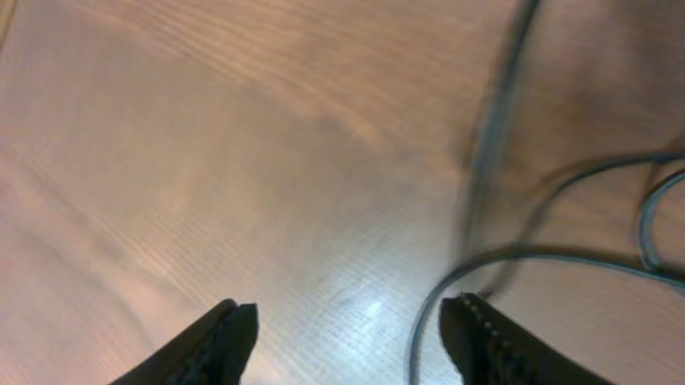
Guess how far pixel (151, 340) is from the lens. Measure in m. 0.306
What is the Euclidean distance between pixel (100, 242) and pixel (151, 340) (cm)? 11.4
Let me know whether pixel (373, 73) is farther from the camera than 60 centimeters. Nope
